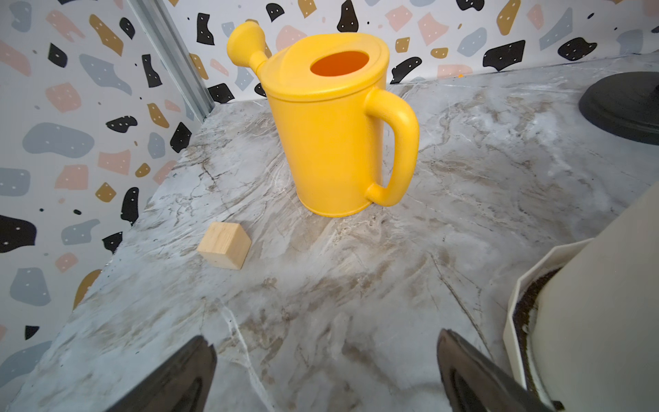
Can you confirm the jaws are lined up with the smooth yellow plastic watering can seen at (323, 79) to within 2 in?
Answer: No.
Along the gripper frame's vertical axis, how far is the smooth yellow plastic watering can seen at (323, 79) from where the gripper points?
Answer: 3.7 in up.
